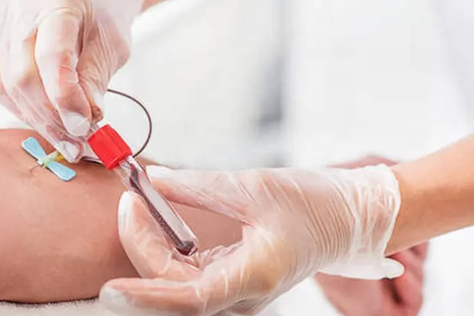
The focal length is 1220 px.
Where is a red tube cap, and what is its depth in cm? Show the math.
Location: (109, 147)
Edge pixels: (97, 131), (121, 161)
Size in pixels = √((121 − 97)² + (161 − 131)²) = 38 px
Actual size ≈ 2.3 cm
Distance = focal length × actual size / size in pixels = 1220 × 2.3 / 38 = 73.8 cm
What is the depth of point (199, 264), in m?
0.704
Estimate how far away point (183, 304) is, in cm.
65.9
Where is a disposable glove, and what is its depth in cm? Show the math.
Location: (268, 242)
Edge pixels: (105, 285), (399, 205)
Size in pixels = √((399 − 105)² + (285 − 205)²) = 305 px
Actual size ≈ 17.8 cm
Distance = focal length × actual size / size in pixels = 1220 × 17.8 / 305 = 71.2 cm
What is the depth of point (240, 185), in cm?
71.9
